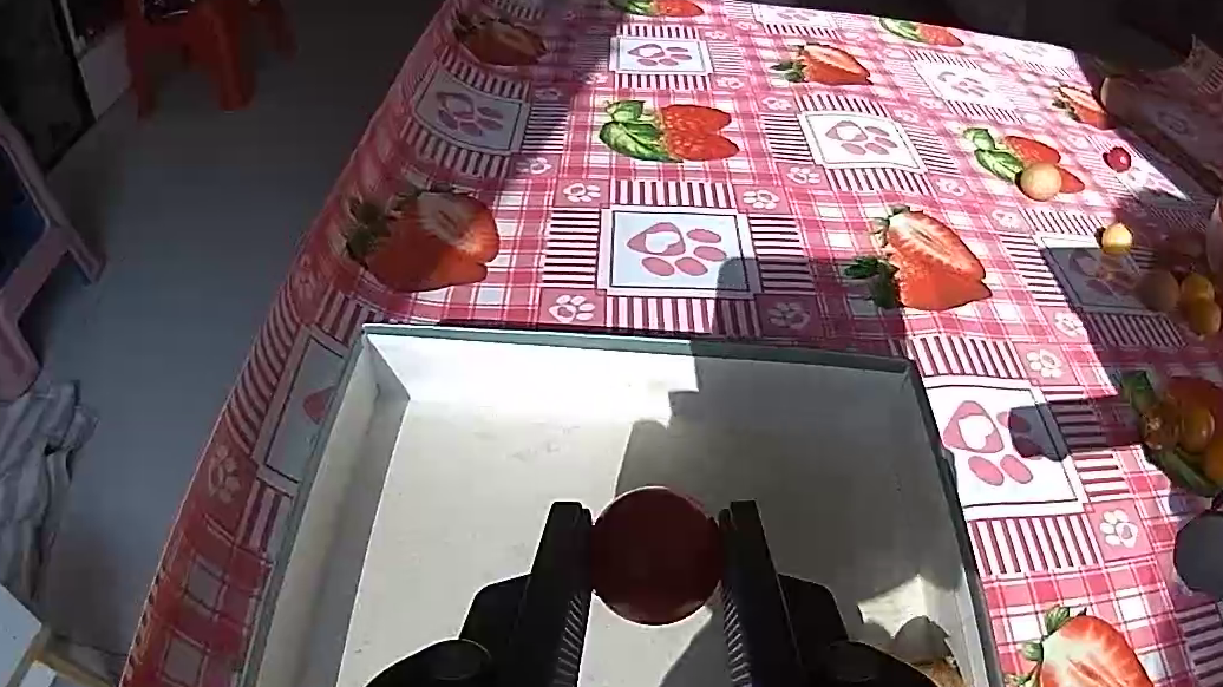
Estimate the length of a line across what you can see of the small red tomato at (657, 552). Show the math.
True span ≈ 2.3 cm
Edge pixels: (657, 485), (657, 625)
Span in the image = 625 − 485 = 140 px
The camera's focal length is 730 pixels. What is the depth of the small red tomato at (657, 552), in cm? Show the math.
Depth = focal length × true span / span in the image = 730 × 2.3 / 140 = 12.0 cm
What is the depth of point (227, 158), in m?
1.417
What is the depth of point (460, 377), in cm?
26.4
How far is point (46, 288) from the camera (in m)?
1.079
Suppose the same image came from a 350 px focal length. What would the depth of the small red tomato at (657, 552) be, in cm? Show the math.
Depth = focal length × true span / span in the image = 350 × 2.3 / 140 = 5.7 cm
